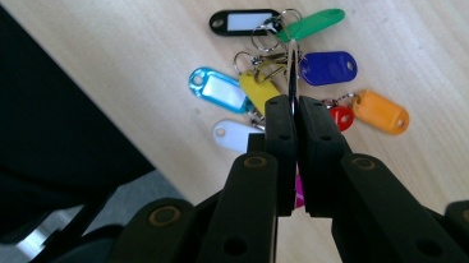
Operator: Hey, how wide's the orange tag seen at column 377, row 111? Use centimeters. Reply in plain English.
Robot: The span of the orange tag seen at column 377, row 111 from edge to edge is 2cm.
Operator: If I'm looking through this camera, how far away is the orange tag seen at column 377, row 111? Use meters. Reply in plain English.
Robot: The orange tag seen at column 377, row 111 is at a depth of 0.19m.
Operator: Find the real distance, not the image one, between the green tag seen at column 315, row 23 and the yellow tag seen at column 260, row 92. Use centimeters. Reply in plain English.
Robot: Measured in 3D, the distance from the green tag seen at column 315, row 23 to the yellow tag seen at column 260, row 92 is 6cm.
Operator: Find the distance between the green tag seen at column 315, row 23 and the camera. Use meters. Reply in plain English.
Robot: The camera is separated from the green tag seen at column 315, row 23 by 0.18m.
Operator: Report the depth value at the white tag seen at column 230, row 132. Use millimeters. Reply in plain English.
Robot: The distance between the lens and the white tag seen at column 230, row 132 is 203mm.
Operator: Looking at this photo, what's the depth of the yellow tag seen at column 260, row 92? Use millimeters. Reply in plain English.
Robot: The yellow tag seen at column 260, row 92 lies at roughly 182mm from the camera.
